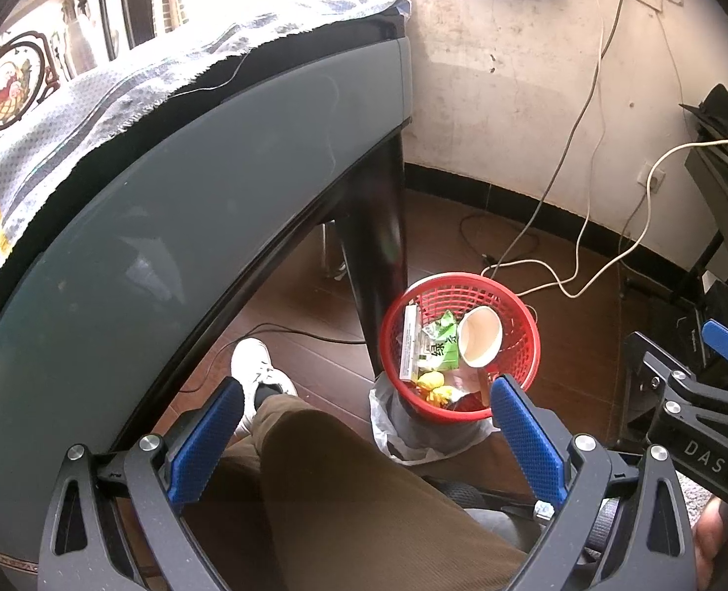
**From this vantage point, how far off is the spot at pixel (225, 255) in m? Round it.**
0.13 m.

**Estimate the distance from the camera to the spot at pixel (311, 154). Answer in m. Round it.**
0.16 m.

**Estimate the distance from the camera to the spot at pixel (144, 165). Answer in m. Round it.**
0.07 m.

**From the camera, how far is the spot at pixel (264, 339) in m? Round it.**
0.87 m.

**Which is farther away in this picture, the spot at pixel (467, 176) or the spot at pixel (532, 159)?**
The spot at pixel (467, 176).

